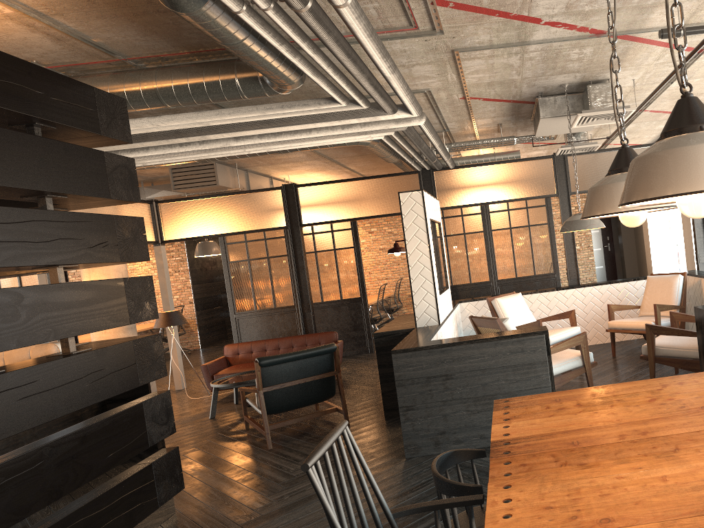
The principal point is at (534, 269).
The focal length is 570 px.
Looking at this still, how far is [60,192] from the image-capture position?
10.1 ft

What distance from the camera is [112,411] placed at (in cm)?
334

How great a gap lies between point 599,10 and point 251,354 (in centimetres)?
624

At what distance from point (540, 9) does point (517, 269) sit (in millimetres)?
5840

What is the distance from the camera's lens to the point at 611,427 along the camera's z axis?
2.09 metres

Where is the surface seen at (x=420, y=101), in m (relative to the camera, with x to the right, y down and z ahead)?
(-1.19, -1.76, 5.99)

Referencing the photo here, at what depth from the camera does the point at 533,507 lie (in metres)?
1.54

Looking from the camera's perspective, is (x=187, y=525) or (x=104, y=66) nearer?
(x=187, y=525)

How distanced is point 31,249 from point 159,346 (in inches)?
43.7

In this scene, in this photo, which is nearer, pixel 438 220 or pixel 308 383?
pixel 308 383

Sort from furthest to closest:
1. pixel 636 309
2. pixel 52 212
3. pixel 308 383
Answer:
pixel 636 309
pixel 308 383
pixel 52 212

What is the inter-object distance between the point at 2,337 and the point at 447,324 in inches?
147

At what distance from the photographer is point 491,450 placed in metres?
2.01

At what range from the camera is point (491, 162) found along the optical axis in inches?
329

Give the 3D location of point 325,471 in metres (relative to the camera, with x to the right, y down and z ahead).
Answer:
(-1.53, 1.49, 4.22)

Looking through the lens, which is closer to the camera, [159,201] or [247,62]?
[247,62]

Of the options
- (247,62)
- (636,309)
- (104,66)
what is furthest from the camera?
(636,309)

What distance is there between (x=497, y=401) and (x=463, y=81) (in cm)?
374

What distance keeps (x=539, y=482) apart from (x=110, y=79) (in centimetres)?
410

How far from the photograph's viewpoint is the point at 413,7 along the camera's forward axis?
3715mm

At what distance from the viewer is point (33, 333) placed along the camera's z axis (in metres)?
2.79

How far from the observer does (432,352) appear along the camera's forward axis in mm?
4266

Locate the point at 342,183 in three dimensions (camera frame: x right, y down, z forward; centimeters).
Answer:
(-277, -125, 830)
